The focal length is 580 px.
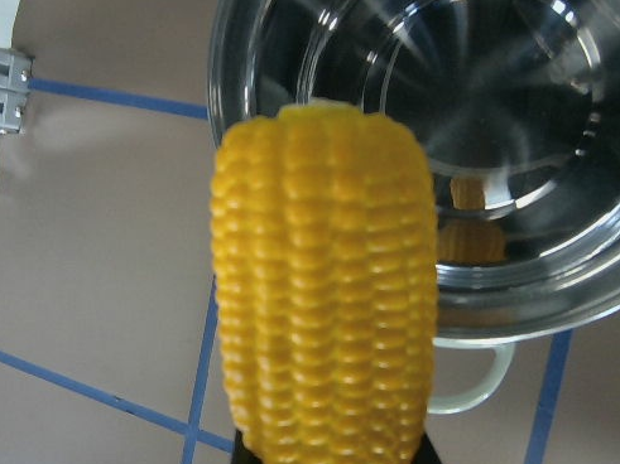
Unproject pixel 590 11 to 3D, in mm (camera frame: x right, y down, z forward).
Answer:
(148, -117, 317)

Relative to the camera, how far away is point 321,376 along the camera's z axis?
0.382 ft

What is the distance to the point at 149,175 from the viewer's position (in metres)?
0.455

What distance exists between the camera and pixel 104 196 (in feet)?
1.543

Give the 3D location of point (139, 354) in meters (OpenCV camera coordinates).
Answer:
(-0.137, 0.099, 0.463)

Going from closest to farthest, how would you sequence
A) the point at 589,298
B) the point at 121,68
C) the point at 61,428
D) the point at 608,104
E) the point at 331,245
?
the point at 331,245, the point at 589,298, the point at 608,104, the point at 121,68, the point at 61,428

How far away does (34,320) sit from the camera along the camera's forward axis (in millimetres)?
499

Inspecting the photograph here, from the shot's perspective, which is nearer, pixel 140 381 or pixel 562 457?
pixel 562 457

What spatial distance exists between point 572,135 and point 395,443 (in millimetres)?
259

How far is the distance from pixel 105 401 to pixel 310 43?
333mm

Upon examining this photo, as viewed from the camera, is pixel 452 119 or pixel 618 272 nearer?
pixel 618 272

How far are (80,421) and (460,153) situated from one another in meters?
0.377

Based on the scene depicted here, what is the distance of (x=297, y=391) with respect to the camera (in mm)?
118

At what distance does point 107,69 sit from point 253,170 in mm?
401

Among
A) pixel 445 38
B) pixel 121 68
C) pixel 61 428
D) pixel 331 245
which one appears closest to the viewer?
pixel 331 245

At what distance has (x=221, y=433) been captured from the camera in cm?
44.1

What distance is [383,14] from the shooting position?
347 mm

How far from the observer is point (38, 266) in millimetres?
495

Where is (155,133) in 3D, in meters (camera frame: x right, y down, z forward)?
(-0.120, -0.077, 0.452)

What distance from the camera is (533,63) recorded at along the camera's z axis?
1.094 ft

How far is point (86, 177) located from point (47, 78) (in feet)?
0.305

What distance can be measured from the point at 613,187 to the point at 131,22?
36.1 cm

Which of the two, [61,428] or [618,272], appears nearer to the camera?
[618,272]
